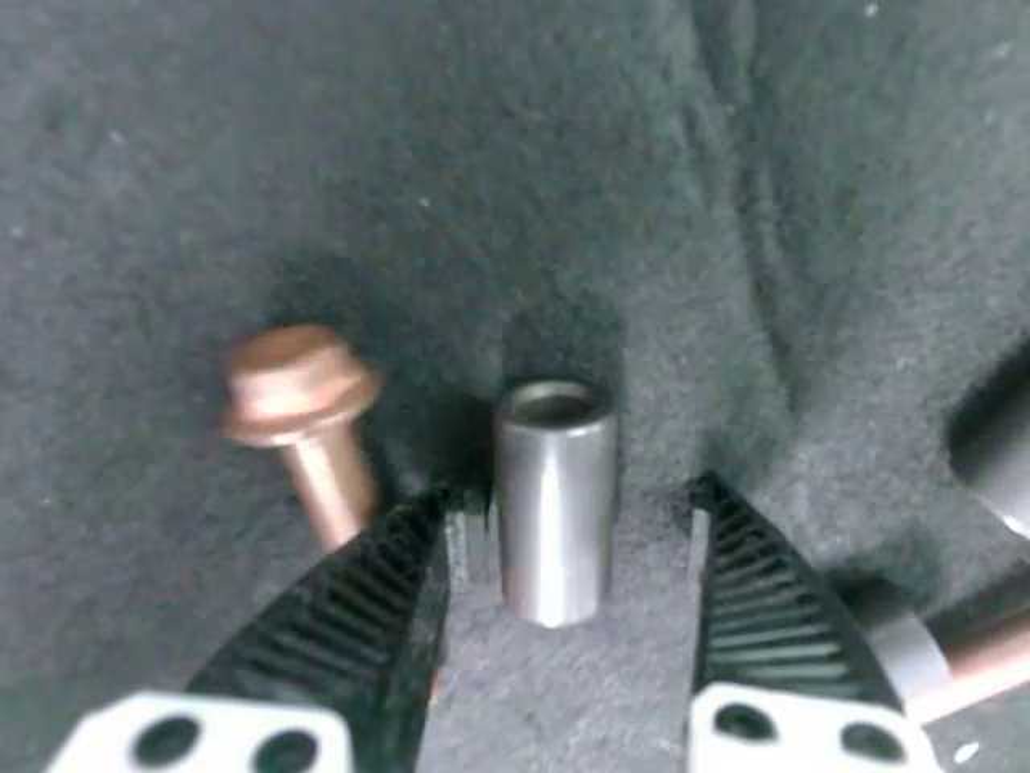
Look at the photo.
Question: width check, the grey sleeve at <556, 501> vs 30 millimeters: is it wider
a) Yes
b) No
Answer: b

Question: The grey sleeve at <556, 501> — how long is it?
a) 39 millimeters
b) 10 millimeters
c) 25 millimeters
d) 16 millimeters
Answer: a

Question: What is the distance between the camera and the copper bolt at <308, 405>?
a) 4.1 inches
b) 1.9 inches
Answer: a

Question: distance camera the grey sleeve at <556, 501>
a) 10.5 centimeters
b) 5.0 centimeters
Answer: a

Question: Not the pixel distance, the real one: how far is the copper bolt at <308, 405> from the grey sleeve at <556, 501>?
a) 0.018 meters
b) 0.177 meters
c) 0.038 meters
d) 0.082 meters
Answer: c

